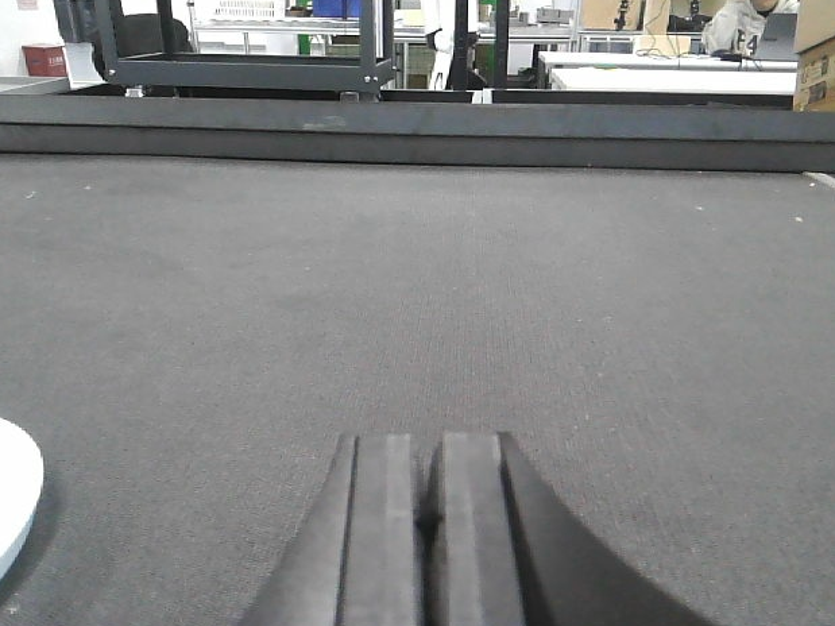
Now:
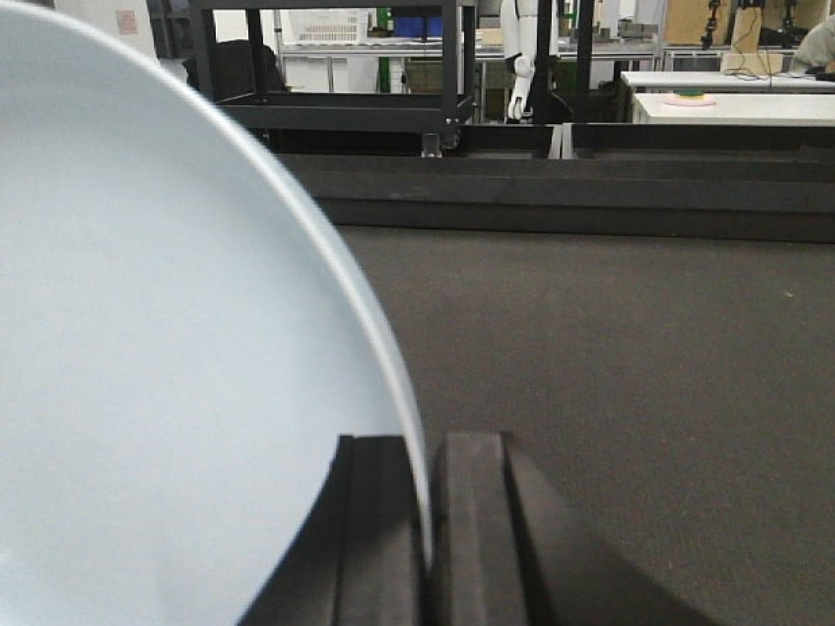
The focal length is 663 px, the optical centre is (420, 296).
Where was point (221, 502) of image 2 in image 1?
out of view
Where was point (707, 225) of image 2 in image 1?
[622, 155]
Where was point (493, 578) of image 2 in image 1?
on the gripper
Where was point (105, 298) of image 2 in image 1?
out of view
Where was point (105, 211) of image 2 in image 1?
out of view
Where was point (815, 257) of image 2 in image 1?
[723, 180]
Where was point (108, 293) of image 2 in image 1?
out of view
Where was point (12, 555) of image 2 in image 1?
out of view
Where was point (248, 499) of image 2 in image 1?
out of view
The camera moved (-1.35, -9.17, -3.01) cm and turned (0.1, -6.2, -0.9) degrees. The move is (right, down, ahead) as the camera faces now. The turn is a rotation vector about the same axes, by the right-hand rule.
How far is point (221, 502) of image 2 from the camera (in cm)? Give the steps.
In image 1: out of view, so can't triangulate
Depth by eye ≈ 14.3 cm
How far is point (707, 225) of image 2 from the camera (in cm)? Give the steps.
In image 1: (622, 155)
Lens distortion: small
With the camera's turn undone = (622, 155) rotated by (-0.1, 6.2, 0.9) degrees = (706, 154)
Parallax in y = 154 - 225 = -71 px
Pixels from centre = 154 - 296 = -142 px
Depth = (focal length × move down - pixels from centre × move ahead) / parallax = (663 × (-9.17) - (-142) × (-3.01)) / (-71) = (-6079.71 - 427.42) / (-71) = -6507.13 / (-71) = 91.6 cm
